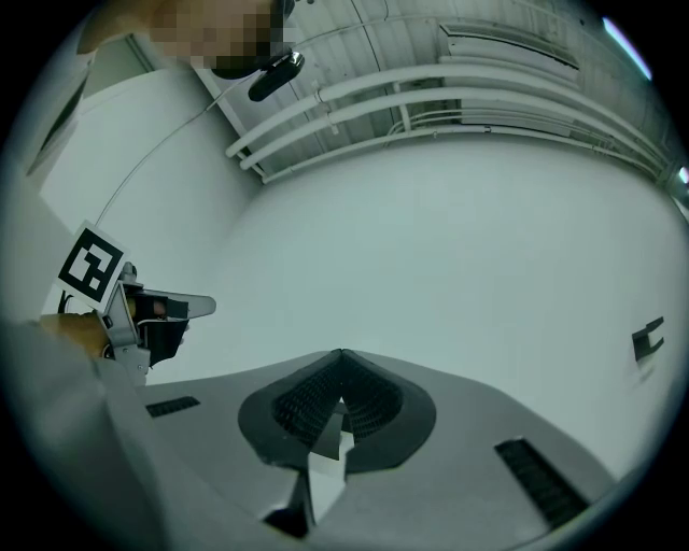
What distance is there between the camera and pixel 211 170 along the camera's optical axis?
3.279ft

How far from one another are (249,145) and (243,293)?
142.9 centimetres

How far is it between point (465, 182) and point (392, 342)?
31.64 inches

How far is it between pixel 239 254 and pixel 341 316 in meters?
0.829

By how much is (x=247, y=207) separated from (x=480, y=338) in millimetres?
1801

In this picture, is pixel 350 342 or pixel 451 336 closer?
pixel 451 336

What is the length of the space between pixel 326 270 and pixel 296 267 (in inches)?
5.99

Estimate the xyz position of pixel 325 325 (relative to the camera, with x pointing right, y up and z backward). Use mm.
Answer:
(-61, -161, -491)

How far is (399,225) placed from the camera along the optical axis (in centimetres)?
60.8

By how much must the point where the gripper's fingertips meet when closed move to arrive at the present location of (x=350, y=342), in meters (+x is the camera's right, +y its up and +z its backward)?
(0.022, -0.140, -0.329)

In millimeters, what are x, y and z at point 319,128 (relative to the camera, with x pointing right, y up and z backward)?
(-183, 1027, -916)

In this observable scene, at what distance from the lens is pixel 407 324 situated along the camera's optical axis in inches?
16.26

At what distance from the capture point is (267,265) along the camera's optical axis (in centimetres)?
75.5

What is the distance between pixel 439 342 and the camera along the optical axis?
0.359 meters

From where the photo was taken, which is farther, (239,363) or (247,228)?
(247,228)

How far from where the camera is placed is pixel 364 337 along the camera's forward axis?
1.419ft

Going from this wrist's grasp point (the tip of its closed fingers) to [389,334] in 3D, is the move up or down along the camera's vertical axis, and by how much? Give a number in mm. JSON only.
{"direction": "down", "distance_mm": 109}

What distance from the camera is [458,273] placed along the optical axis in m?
0.434

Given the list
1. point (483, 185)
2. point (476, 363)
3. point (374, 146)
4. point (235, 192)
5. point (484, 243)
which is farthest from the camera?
point (235, 192)

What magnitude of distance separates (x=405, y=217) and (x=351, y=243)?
0.245 meters

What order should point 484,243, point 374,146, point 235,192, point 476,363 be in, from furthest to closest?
point 235,192 > point 374,146 > point 484,243 > point 476,363

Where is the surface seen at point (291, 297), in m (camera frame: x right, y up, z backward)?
(-0.205, -0.090, -0.597)

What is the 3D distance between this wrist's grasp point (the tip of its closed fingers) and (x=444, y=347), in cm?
37.4

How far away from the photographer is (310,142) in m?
1.296

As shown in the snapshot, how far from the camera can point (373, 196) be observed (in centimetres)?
76.3

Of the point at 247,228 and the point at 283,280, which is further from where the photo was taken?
the point at 247,228

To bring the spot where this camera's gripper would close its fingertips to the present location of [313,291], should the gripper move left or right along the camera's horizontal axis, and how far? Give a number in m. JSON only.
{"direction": "left", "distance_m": 0.106}
